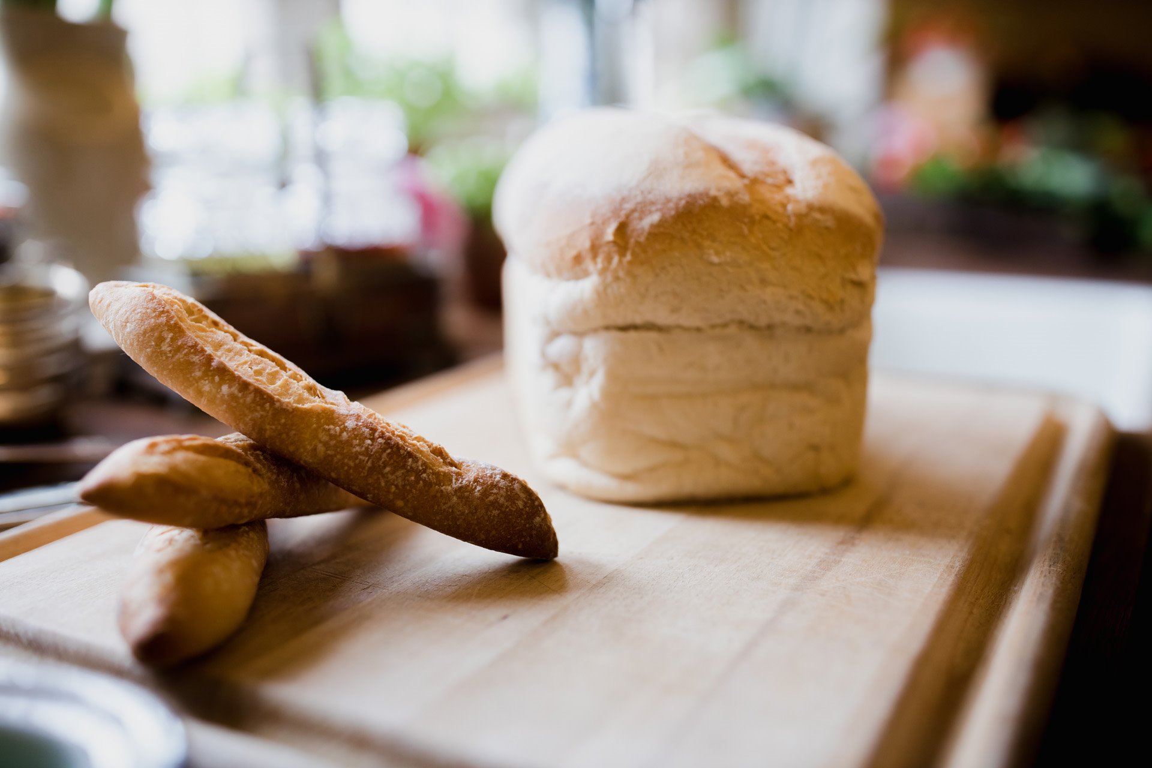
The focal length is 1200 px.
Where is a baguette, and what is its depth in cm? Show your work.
Position in the image: (318, 423)
Edge pixels: (90, 295), (553, 551)
Span in the image = √((553 − 90)² + (551 − 295)²) = 529 px
Actual span ≈ 15.4 cm
Depth = focal length × actual span ÷ span in the image = 1200 × 15.4 ÷ 529 = 34.9 cm
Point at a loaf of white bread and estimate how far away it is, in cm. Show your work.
Position in the image: (688, 306)
Edge pixels: (591, 110), (781, 493)
Span in the image = √((781 − 591)² + (493 − 110)²) = 428 px
Actual span ≈ 15.1 cm
Depth = focal length × actual span ÷ span in the image = 1200 × 15.1 ÷ 428 = 42.3 cm
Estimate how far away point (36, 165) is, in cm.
54.5
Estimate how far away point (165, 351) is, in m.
0.339
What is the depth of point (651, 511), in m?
0.419
